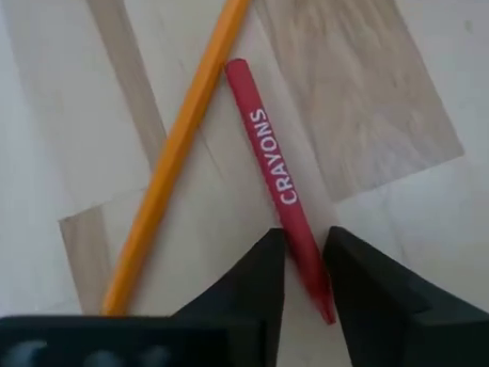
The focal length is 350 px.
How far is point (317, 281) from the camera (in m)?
0.088
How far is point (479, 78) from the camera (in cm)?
9.6
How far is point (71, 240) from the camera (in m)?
0.089
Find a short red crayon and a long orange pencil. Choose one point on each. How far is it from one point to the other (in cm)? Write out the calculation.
Short red crayon: at (277, 177), depth ≈ 8.8 cm
Long orange pencil: at (175, 155), depth ≈ 9.0 cm
Gap in the image plane ≈ 2.7 cm
Depth gap = 9.0 - 8.8 = 0.2 cm
Straight-line distance = √(gap in the image plane² + depth gap²) = √(2.7² + 0.2²) = 2.7 cm
